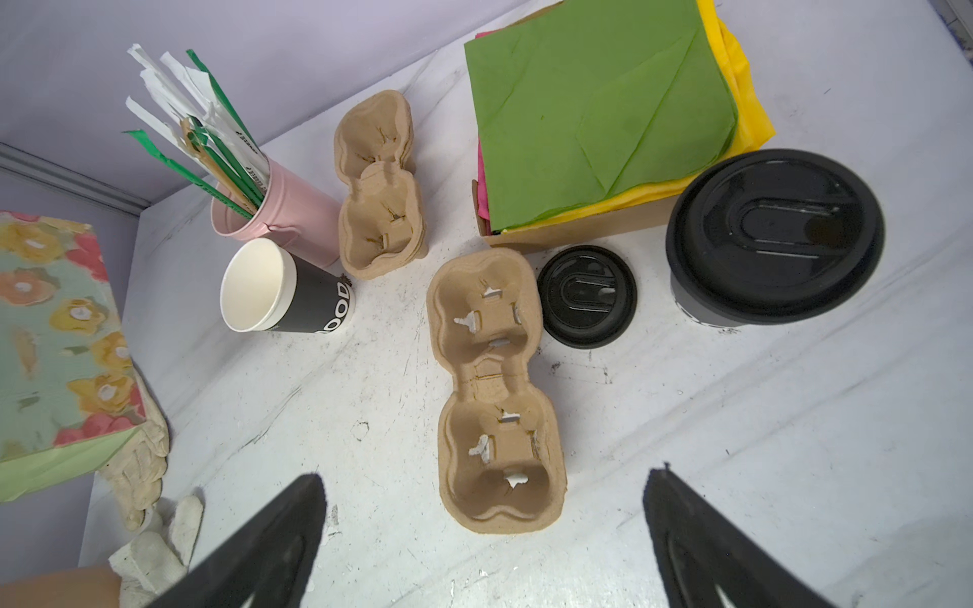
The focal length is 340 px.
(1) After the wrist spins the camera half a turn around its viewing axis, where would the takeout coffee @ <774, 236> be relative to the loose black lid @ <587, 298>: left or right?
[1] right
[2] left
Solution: [2]
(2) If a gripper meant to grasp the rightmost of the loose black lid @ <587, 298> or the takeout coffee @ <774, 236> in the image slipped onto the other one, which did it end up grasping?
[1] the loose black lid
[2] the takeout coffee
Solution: [1]
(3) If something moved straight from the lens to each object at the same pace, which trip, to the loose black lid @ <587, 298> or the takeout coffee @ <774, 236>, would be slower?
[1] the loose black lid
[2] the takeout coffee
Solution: [1]
